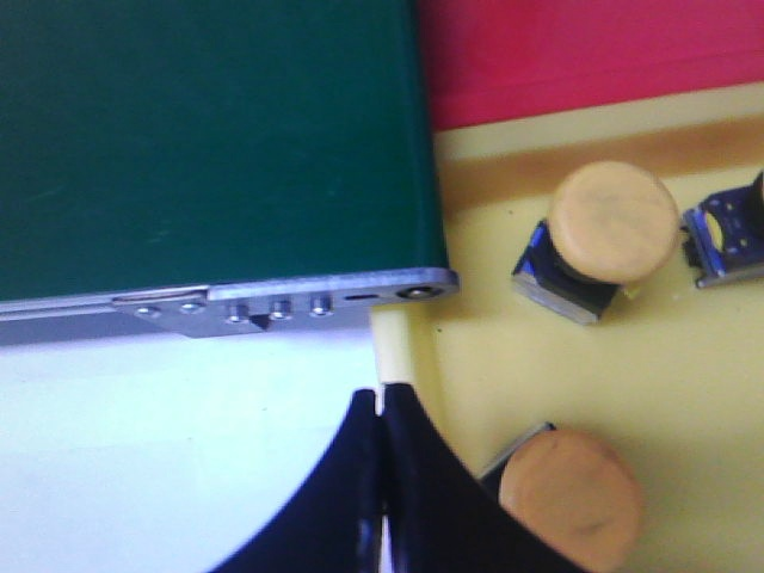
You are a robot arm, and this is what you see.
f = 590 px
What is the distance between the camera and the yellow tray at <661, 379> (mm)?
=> ~238 mm
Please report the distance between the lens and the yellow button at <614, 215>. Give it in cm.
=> ~17.9 cm
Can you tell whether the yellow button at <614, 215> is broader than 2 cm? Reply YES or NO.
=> YES
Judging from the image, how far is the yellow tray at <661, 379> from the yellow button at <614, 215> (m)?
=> ~0.094 m
